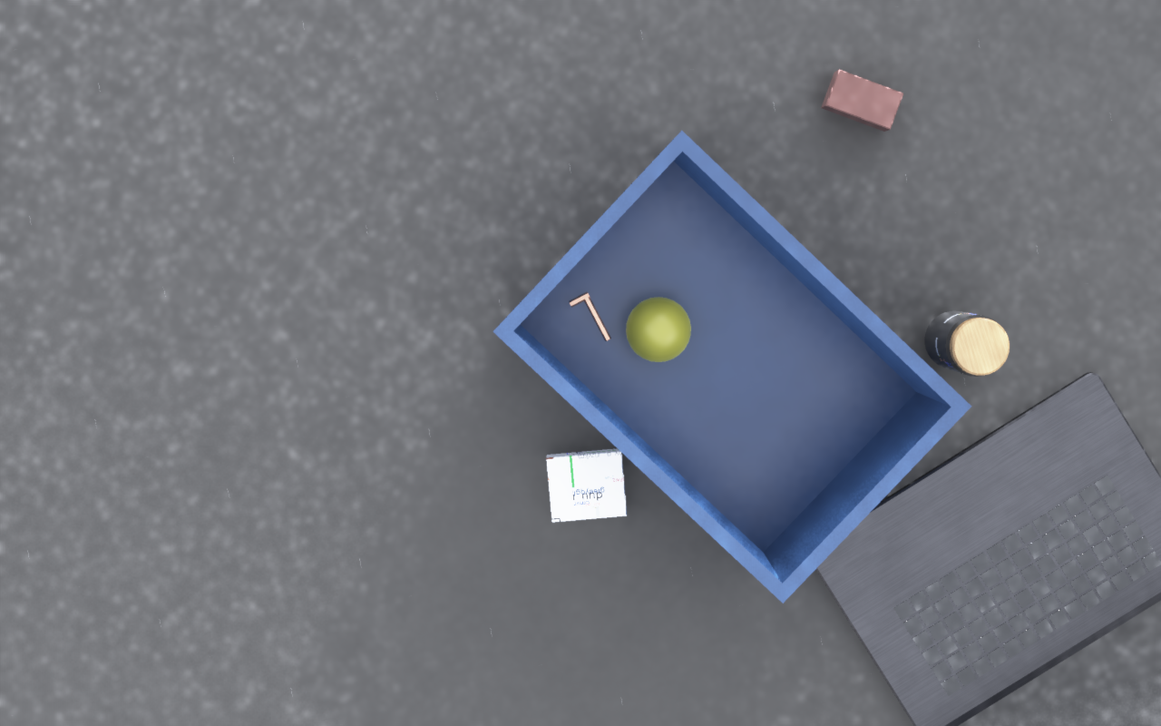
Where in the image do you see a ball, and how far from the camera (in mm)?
(658,329), 1738 mm

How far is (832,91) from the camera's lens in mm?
1757

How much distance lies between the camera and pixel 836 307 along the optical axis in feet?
5.632

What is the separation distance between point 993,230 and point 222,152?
806mm

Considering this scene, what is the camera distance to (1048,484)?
5.932 feet

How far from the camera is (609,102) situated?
1.791m

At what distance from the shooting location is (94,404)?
181.0 cm

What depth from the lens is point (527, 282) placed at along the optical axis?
180.3cm

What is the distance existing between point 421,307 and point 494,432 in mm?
152

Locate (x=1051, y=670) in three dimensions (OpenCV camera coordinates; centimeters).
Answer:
(49.4, 32.2, 181.1)

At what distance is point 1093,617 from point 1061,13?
0.631 m

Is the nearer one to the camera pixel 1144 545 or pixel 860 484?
pixel 860 484

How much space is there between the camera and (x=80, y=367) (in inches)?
71.15

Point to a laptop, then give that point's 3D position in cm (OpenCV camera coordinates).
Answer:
(1018,575), at (45.9, 22.3, 181.3)

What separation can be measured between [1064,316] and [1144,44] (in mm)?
292

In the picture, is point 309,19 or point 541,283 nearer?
point 541,283

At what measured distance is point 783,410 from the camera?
5.940 ft

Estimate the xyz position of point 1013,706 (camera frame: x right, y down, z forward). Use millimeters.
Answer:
(451, 358, 1801)
